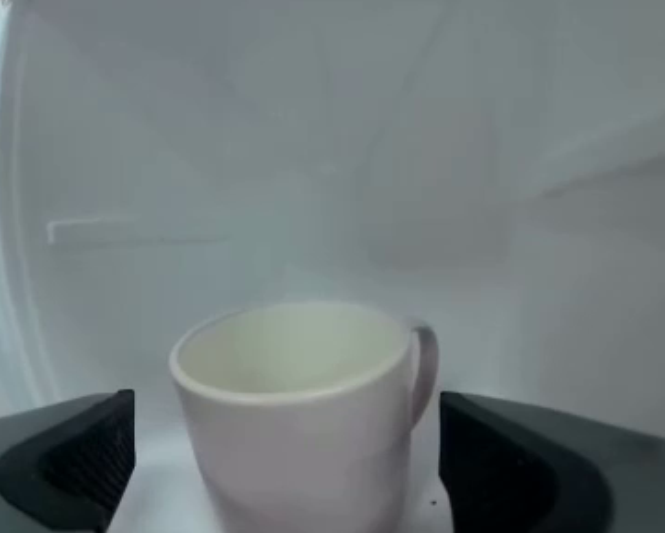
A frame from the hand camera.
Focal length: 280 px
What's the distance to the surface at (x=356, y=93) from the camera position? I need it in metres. Roughly 0.198 m
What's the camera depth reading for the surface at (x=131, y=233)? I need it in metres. Roughly 0.182 m
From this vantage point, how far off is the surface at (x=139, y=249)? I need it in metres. Roughly 0.185 m
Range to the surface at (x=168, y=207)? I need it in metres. Roughly 0.189 m
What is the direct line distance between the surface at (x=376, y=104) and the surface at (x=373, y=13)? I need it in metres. Roughly 0.079 m
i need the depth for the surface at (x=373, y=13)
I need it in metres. Roughly 0.182 m
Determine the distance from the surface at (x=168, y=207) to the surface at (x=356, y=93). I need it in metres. Roughly 0.171 m
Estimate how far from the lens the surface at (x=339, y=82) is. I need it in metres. Roughly 0.193 m
